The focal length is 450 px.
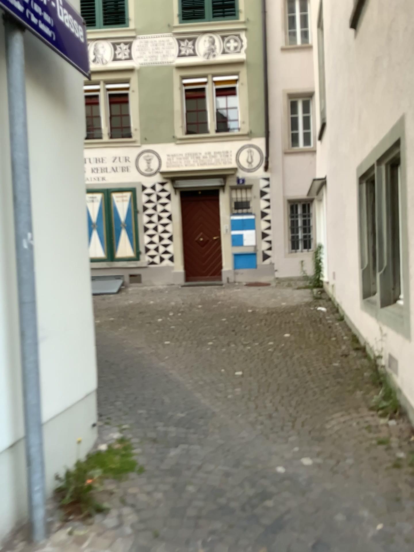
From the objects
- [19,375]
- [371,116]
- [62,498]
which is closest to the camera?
[19,375]

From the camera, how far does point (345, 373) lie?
4.50 meters

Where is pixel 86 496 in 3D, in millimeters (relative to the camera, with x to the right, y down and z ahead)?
(-634, 1156, 2373)

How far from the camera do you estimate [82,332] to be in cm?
290

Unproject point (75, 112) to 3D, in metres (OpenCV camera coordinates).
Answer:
(-0.85, -1.04, 2.92)

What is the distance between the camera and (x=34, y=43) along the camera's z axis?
237 cm

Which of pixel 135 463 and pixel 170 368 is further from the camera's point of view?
pixel 170 368

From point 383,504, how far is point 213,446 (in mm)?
1150

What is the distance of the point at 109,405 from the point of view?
384 cm

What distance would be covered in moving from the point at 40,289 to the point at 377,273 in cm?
318

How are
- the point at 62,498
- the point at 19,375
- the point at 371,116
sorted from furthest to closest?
the point at 371,116, the point at 62,498, the point at 19,375

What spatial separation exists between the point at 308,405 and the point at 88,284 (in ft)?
6.94

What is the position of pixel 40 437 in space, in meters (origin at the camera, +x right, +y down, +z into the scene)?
(-0.78, 0.76, 2.13)

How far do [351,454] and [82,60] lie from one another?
117 inches

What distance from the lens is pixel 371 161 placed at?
14.3ft

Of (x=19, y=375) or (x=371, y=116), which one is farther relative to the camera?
(x=371, y=116)

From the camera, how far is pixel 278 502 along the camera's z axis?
8.14 feet

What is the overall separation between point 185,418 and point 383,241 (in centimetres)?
235

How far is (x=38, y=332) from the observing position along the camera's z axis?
2359mm

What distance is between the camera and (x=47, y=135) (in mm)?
2535

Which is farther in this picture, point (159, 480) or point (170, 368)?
point (170, 368)

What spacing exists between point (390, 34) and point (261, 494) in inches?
137

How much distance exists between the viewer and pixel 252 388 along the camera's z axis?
430 centimetres
